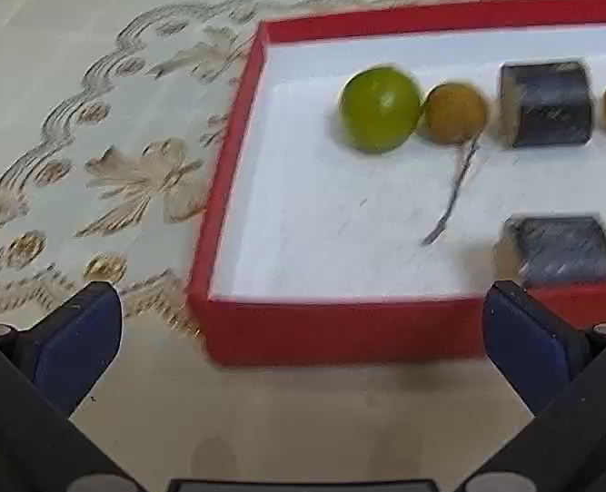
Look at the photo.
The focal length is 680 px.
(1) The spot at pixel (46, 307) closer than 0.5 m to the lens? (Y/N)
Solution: Y
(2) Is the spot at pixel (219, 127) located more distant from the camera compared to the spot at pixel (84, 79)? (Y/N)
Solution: N
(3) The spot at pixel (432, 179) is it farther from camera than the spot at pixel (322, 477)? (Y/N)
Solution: Y
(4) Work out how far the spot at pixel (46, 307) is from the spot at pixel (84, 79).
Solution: 0.185 m
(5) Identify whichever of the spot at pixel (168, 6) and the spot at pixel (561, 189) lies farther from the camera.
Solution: the spot at pixel (168, 6)
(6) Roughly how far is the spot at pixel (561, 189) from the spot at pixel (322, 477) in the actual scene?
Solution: 0.145 m
